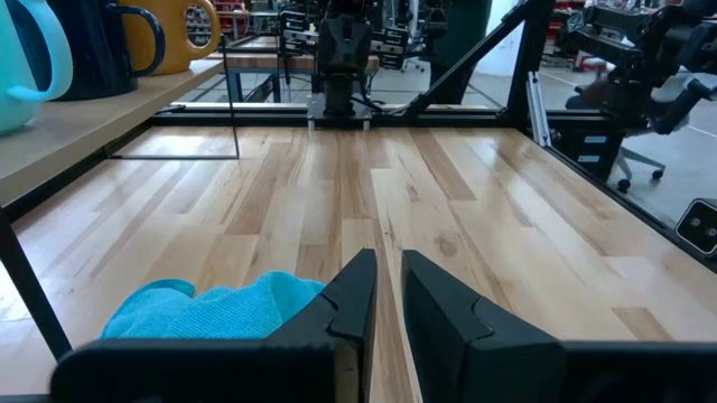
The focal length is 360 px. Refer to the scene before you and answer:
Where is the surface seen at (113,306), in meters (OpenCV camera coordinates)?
(-0.204, 0.083, 0.297)

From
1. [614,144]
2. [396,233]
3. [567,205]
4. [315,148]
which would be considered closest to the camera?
[396,233]

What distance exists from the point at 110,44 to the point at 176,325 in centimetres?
24.8

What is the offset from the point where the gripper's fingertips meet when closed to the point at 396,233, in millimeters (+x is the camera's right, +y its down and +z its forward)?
(29, 12, 292)

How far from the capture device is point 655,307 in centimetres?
31.0

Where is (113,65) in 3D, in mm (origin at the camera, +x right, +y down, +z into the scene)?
(-213, -121, 310)

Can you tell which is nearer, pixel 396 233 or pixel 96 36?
pixel 96 36

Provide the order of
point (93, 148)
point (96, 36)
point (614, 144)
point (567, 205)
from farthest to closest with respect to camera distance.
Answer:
1. point (614, 144)
2. point (567, 205)
3. point (96, 36)
4. point (93, 148)

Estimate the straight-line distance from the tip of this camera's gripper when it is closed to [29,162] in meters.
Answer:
0.20

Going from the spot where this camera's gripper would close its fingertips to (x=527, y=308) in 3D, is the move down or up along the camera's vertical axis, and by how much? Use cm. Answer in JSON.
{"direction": "down", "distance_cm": 6.9}

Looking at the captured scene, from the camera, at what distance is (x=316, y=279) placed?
0.33 m

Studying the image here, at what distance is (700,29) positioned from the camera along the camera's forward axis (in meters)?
0.63

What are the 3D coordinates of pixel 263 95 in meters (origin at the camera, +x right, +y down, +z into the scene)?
(-0.546, -0.616, 2.039)

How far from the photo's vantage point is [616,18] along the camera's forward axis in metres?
0.77

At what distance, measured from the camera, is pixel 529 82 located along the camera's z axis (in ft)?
2.29

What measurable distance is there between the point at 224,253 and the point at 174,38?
246 millimetres

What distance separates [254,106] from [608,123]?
751 mm

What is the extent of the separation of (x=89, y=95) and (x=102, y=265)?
0.15 metres

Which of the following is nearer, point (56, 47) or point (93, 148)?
point (56, 47)

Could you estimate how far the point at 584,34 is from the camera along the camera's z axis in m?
0.86

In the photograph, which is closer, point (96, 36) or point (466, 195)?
point (96, 36)

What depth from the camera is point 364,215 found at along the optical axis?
43.4 centimetres

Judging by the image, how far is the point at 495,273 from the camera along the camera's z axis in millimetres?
345

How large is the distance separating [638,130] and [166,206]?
90.7 cm

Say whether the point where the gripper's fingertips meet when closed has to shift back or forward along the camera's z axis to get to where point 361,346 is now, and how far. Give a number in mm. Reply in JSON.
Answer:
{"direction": "back", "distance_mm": 52}

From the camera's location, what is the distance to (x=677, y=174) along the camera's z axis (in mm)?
2785

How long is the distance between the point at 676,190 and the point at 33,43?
11.002ft
